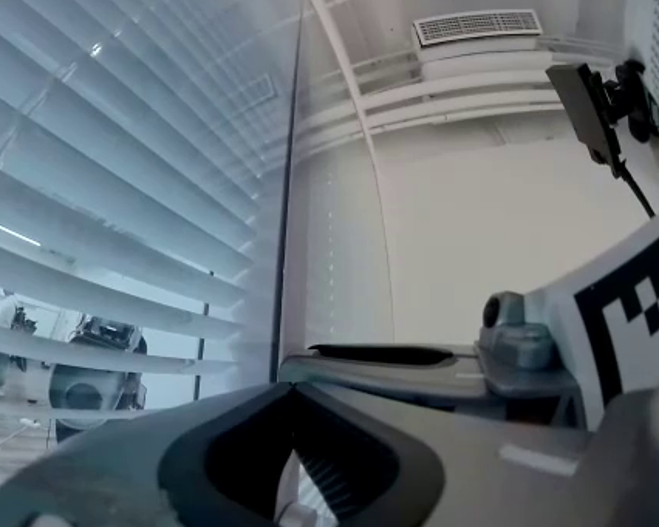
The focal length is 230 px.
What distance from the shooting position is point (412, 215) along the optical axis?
155.4 cm

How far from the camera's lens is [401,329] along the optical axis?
1.373 m

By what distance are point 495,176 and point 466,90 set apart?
60.8 centimetres

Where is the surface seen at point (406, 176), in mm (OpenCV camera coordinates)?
(566, -620, 1639)

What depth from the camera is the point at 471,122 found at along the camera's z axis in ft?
5.215

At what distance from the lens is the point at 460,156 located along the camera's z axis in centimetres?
155.8

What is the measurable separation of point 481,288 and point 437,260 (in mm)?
315

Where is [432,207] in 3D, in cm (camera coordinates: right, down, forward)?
(69.6, -36.7, 152.9)

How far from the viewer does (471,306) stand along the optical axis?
1.307 m

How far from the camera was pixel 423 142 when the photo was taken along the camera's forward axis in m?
1.662

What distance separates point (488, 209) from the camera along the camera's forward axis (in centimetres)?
141.9

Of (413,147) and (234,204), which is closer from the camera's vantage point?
(234,204)

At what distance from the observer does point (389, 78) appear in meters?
1.395

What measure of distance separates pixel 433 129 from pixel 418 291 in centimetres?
127.0

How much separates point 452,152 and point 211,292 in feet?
6.386

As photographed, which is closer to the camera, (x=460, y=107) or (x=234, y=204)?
(x=234, y=204)

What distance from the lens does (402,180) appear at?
1.639 m

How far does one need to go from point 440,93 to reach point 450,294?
1.262m

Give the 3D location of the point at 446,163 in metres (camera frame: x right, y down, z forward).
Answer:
(0.861, -0.713, 1.577)

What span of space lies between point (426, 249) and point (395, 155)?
0.778 meters
